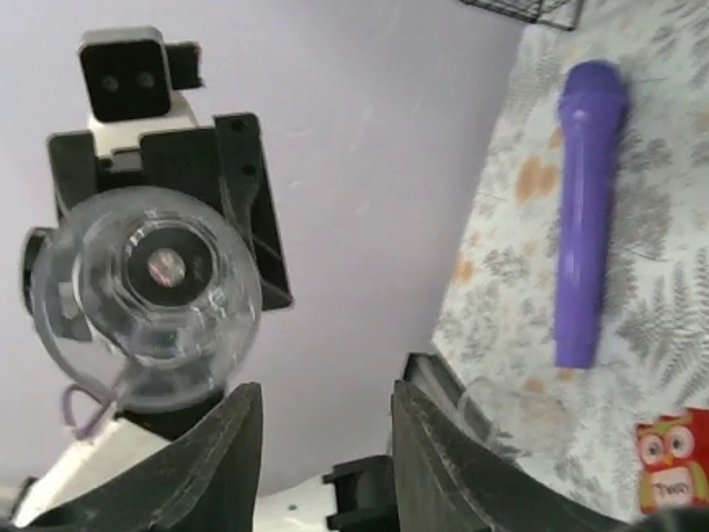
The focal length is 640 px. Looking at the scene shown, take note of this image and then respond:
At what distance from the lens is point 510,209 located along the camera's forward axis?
0.67 metres

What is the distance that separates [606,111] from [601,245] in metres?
0.10

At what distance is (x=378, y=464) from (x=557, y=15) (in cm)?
46.1

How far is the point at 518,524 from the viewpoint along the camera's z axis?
0.219 feet

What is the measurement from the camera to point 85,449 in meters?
0.44

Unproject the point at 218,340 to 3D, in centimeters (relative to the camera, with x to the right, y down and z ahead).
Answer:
(-4.2, 2.3, 19.3)

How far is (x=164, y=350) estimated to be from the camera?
195 mm

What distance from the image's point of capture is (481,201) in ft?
2.45

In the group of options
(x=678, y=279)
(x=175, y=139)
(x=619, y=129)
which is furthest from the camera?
(x=619, y=129)

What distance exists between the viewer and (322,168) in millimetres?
768

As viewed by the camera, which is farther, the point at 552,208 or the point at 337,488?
the point at 552,208

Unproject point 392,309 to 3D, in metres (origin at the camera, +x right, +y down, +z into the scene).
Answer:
(0.049, 0.057, 0.834)

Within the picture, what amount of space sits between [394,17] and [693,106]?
1.271 ft

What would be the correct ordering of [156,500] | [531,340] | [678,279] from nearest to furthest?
[156,500]
[678,279]
[531,340]

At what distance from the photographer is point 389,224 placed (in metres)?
0.80

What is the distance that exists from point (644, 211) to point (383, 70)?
1.252 feet

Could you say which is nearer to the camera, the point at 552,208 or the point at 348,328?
the point at 552,208

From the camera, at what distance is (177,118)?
34.0 cm

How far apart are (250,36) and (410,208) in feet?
0.88

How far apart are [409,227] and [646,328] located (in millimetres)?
407

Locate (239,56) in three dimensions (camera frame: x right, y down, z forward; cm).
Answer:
(-12.7, -22.9, 71.5)

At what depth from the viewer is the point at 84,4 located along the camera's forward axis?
2.213 ft
